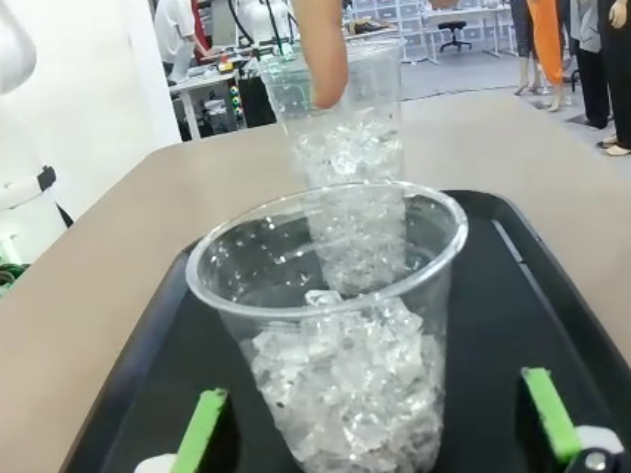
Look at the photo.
Question: I want the one farther from the camera, the spot at x=581, y=313 or the spot at x=198, y=313.
Answer: The spot at x=198, y=313

Question: Is the spot at x=450, y=84 in front of the spot at x=55, y=111, as seen from the camera? Write 1 for yes and 0 for no.
Answer: 0

Question: What's the camera depth reading for the spot at x=407, y=410? In m, please.
Answer: About 0.16 m

Question: Find the depth of the spot at x=593, y=25. In m, please.
Answer: About 3.08 m

Question: How far is the spot at x=425, y=19 from me, looking through this camera? In m, please.
Answer: About 5.37 m

